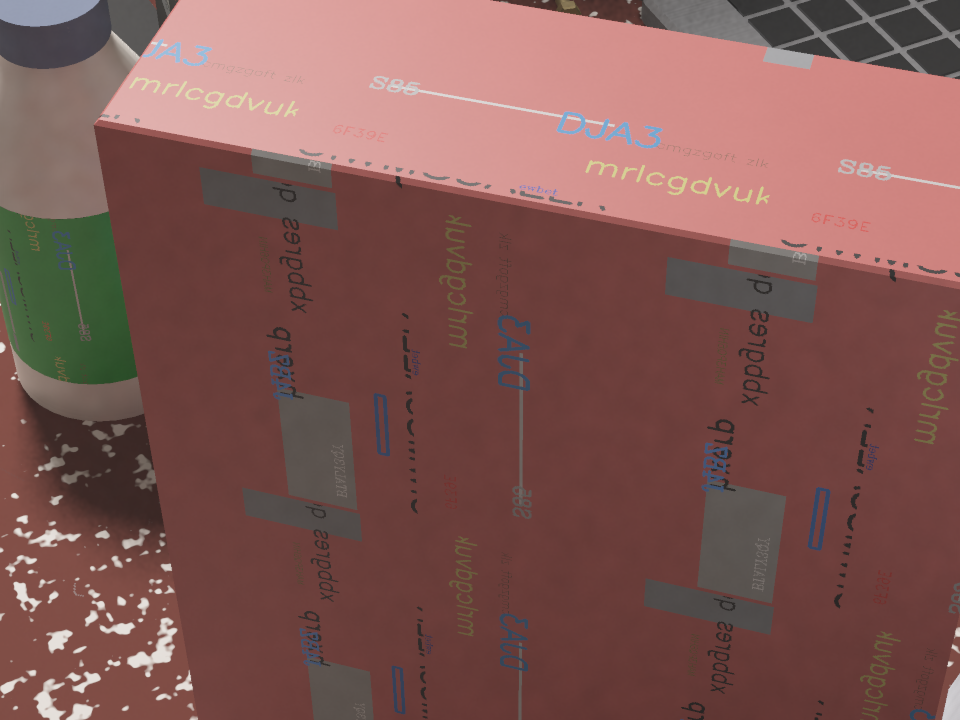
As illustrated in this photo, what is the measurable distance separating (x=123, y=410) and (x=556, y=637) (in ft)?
0.697

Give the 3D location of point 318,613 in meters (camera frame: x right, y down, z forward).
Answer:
(-0.034, 0.053, 0.452)

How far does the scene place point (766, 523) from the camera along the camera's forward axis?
39.2 centimetres

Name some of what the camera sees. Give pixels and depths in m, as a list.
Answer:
- bottle (62, 209): 0.552 m

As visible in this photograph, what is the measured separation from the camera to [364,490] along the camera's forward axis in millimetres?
419

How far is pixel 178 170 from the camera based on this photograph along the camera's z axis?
37.4cm

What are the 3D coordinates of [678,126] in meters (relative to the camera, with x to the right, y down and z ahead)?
(0.034, -0.040, 0.369)

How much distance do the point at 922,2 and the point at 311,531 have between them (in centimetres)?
37.9

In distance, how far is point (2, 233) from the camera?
1.858ft

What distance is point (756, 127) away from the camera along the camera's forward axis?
36.8 cm

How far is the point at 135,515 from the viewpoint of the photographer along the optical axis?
583 millimetres

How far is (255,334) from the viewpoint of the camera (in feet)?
1.303

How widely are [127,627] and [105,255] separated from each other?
9.8 cm

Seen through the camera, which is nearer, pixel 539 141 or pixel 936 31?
pixel 539 141

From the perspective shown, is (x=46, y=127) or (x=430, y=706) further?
(x=46, y=127)

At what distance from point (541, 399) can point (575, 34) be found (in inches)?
2.61

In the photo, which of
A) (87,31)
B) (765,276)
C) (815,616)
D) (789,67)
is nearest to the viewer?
(765,276)

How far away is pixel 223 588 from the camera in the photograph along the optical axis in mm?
456
